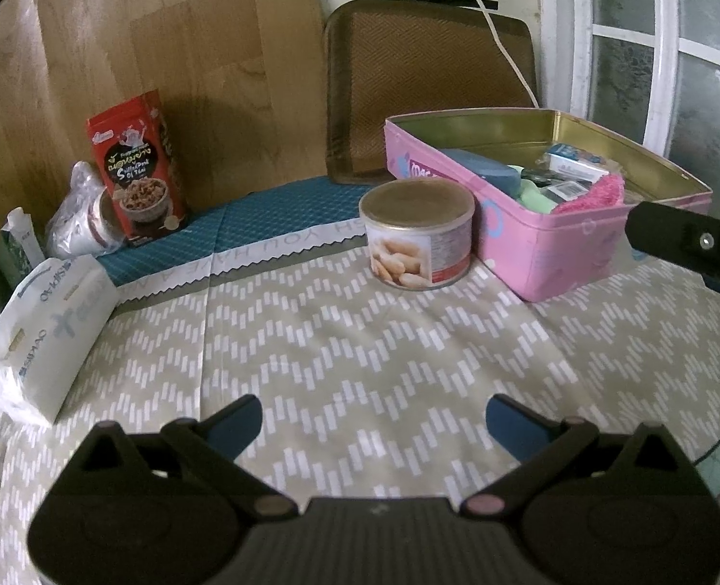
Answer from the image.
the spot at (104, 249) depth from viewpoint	38.6 cm
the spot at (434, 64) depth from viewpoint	45.0 cm
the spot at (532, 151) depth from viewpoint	47.3 cm
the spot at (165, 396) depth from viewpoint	20.3 cm
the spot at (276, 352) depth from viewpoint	22.5 cm
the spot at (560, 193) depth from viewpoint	29.7 cm
